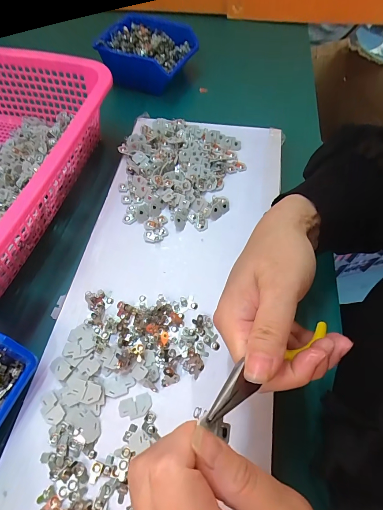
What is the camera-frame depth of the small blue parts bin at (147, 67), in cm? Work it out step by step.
Edge pixels: (93, 47), (198, 47)
Physical span across the view ≈ 17.7 cm
Span in pixels = 198 - 93 = 105 px
Focal length ≈ 300 px
Distance from the camera = focal length · physical span / span in pixels = 300 · 17.7 / 105 = 50.6 cm
